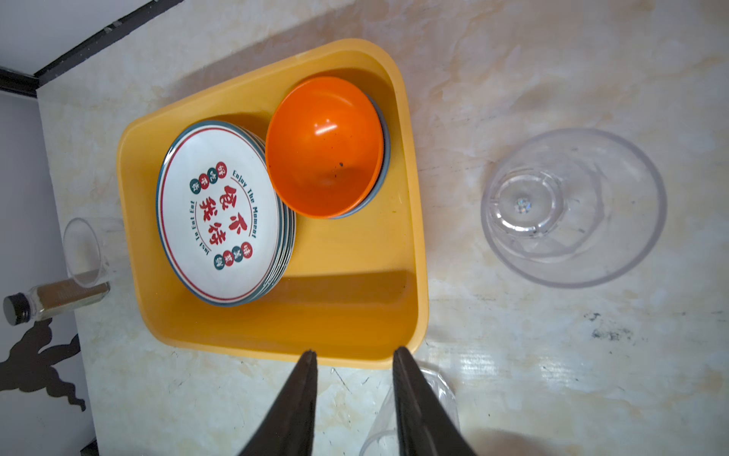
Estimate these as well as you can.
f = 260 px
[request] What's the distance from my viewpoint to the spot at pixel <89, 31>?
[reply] Around 0.428 metres
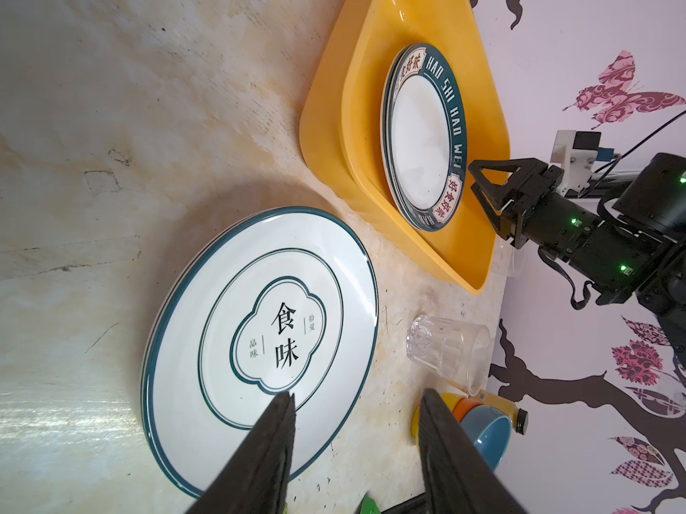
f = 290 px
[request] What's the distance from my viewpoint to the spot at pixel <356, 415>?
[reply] Around 0.338 metres
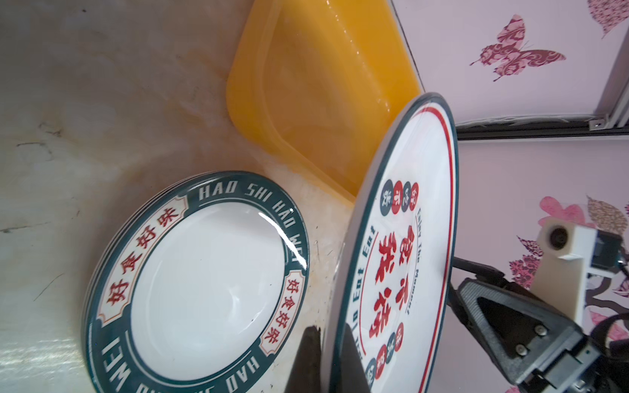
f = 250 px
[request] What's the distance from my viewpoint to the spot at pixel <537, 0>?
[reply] Around 0.479 metres
